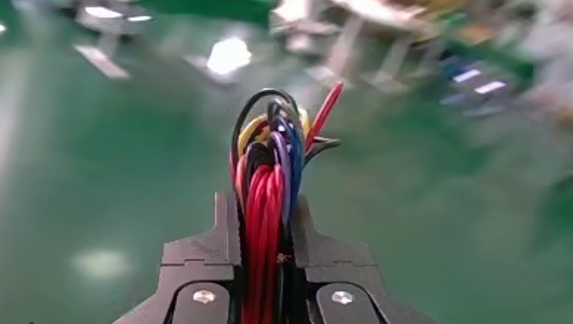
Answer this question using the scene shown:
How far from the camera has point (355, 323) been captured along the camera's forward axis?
10.5cm

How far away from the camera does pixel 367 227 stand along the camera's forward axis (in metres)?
3.157

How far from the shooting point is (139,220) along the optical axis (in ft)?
8.233

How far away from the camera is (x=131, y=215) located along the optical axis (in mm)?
2520

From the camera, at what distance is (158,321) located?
0.103m

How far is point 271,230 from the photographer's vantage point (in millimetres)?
141

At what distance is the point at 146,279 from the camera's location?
2.185 m

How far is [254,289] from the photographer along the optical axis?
0.139 metres
